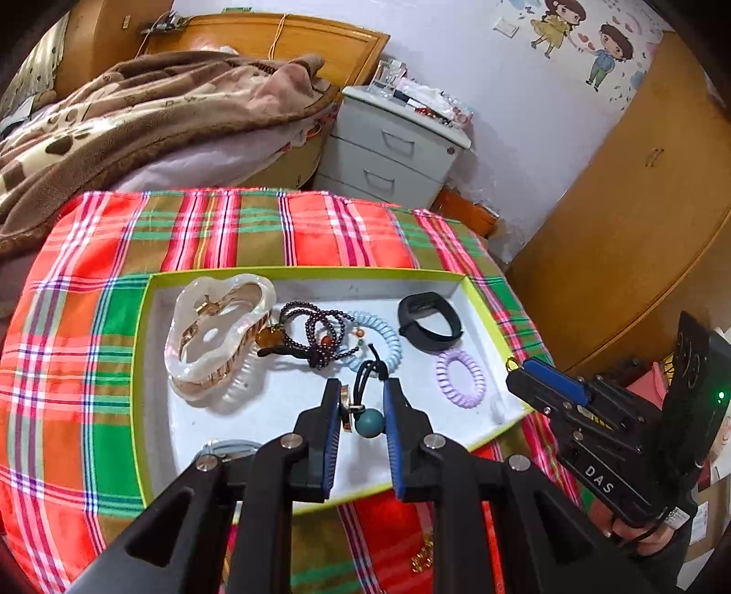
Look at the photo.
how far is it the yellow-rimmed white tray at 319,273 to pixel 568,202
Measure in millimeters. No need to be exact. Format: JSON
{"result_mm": 1360}
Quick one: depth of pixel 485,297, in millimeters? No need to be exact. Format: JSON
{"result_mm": 318}
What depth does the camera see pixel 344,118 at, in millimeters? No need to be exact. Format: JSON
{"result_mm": 687}
